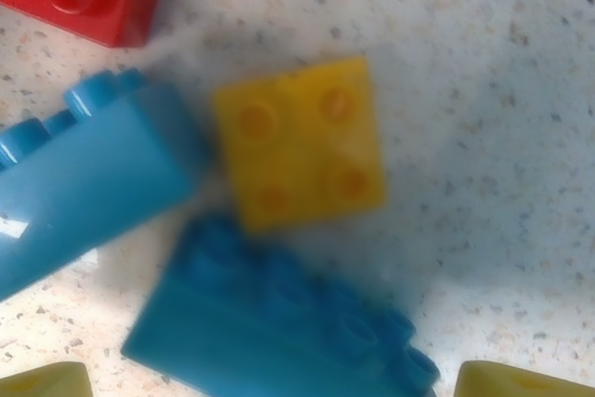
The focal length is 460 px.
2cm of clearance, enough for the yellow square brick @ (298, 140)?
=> No.
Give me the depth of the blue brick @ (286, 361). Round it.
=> Looks like 9cm.
